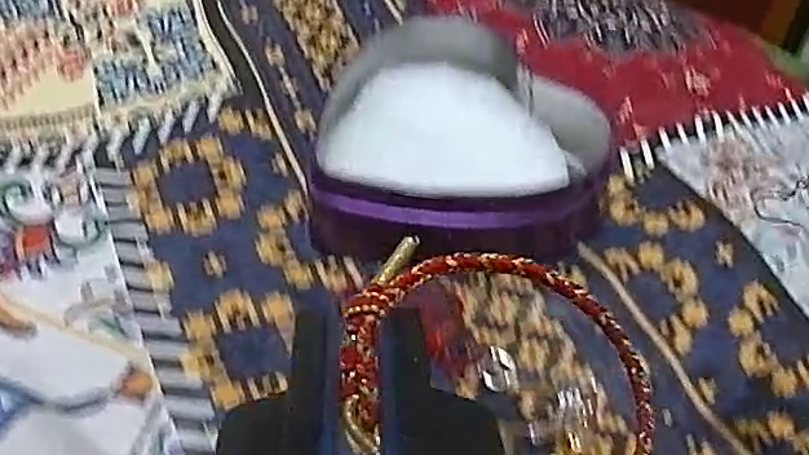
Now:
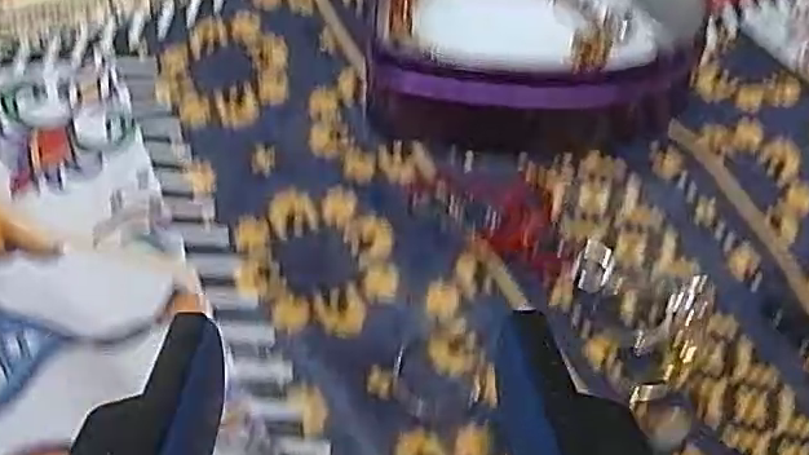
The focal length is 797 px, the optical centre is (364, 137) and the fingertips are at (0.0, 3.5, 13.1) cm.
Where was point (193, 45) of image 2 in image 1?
[162, 161]
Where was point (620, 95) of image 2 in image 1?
[532, 218]
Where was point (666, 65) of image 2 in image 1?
[574, 194]
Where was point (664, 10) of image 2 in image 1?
[578, 146]
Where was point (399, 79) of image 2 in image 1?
[338, 200]
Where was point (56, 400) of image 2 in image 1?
[22, 449]
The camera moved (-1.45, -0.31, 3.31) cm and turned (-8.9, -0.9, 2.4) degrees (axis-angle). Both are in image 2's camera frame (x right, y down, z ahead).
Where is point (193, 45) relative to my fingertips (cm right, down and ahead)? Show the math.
Same point in image 1: (162, 161)
Lens distortion: too large to triangulate
Depth ≈ 24.4 cm
Right of the camera = (x - centre x) * depth / focal length = (193 - 364) * 24.4 / 797 = -5.2 cm
Down from the camera = (y - centre y) * depth / focal length = (45 - 137) * 24.4 / 797 = -2.8 cm
Offset = (right, down, depth) - fingertips = (-5.2, -2.8, 24.4) - (0.0, 3.5, 13.1) = (-5.2, -6.3, 11.3) cm
Between the fingers? no
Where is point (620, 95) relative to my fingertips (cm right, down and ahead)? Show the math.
Same point in image 1: (532, 218)
Lens distortion: too large to triangulate
Depth ≈ 20.3 cm
Right of the camera ≈ 6.8 cm
Down from the camera ≈ -1.1 cm
Offset = (right, down, depth) - fingertips = (6.8, -1.1, 20.3) - (0.0, 3.5, 13.1) = (6.8, -4.6, 7.2) cm
Between the fingers? no
